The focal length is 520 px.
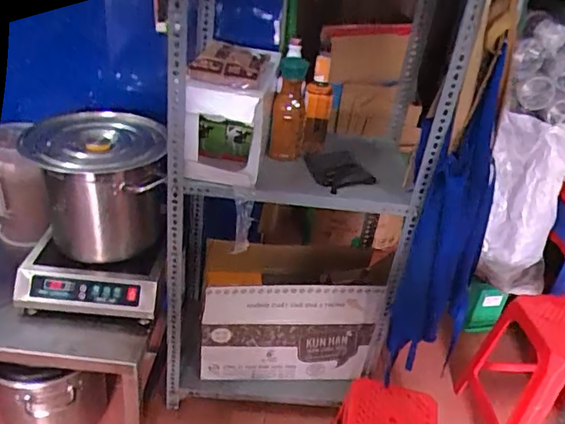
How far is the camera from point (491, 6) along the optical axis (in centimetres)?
91.2

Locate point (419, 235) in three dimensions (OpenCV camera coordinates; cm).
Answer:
(33.7, 5.7, 128.1)

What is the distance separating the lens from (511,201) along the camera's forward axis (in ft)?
5.598

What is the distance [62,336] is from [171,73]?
2.399 feet

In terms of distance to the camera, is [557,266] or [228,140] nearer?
[228,140]

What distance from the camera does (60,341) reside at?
131.0cm

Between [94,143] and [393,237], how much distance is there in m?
1.378

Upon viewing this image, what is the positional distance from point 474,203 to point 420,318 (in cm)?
41.6

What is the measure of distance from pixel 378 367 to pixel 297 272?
0.365 m

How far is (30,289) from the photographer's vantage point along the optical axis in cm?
129.1

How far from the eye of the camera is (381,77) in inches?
71.40

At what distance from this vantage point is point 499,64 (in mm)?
1001

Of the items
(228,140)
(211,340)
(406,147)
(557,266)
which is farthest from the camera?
(406,147)

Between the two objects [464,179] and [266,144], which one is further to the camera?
[266,144]

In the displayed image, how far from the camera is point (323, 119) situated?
1.343 metres

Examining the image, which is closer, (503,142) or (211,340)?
(211,340)

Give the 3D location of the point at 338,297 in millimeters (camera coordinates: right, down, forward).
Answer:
(154, 236, 1445)

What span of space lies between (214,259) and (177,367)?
0.337 meters

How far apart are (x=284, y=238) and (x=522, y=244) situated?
31.73 inches

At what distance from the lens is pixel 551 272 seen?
6.162 ft

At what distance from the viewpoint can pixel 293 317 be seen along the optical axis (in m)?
1.459

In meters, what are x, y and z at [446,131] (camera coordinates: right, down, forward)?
(0.336, -0.165, 1.069)

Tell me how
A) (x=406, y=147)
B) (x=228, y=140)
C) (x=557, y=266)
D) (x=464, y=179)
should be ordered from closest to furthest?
1. (x=464, y=179)
2. (x=228, y=140)
3. (x=557, y=266)
4. (x=406, y=147)
